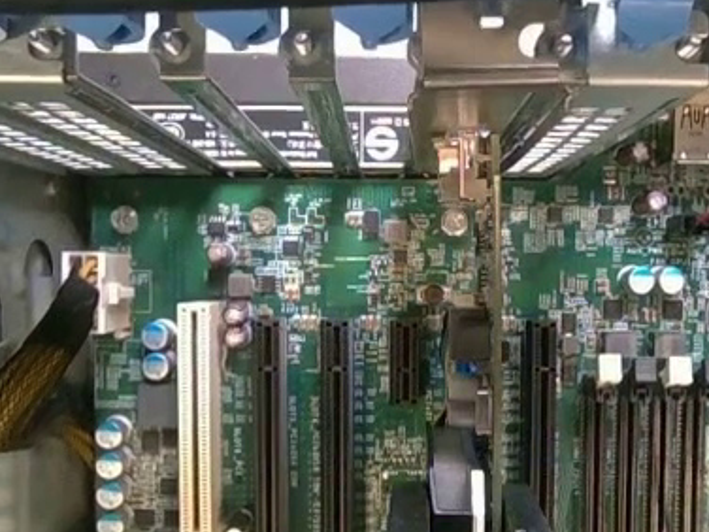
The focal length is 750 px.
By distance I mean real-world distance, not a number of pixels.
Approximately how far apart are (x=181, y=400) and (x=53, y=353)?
57mm

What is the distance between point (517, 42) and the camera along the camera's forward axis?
0.386ft

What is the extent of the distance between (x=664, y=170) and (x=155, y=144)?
0.484ft

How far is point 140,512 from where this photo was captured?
8.93 inches

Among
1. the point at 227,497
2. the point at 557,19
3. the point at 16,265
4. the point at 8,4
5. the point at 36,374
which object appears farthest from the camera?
the point at 227,497

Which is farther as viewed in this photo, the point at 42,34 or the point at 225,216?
the point at 225,216

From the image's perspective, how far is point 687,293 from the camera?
0.222m

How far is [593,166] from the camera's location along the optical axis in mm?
225

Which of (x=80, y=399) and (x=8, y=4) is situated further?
(x=80, y=399)

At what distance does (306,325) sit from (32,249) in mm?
80

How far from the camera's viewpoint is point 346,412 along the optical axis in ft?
0.731

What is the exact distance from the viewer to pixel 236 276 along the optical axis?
0.228 meters

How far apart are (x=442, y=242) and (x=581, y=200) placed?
0.045 meters

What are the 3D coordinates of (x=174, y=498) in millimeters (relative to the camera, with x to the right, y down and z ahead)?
(-55, 72, 228)

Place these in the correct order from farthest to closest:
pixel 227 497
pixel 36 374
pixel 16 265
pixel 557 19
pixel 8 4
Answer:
1. pixel 227 497
2. pixel 16 265
3. pixel 36 374
4. pixel 557 19
5. pixel 8 4

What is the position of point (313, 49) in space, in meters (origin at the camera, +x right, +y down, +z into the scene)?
(-0.006, -0.033, 0.118)

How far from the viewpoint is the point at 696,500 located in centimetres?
21.6

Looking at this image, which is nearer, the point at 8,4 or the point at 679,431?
the point at 8,4

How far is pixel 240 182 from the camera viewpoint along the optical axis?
0.756 feet

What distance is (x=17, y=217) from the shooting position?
20.5 cm

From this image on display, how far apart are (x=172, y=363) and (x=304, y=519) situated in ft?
0.204

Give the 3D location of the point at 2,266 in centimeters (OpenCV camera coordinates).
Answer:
(-9.0, 0.0, 19.7)

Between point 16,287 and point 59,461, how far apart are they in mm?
55
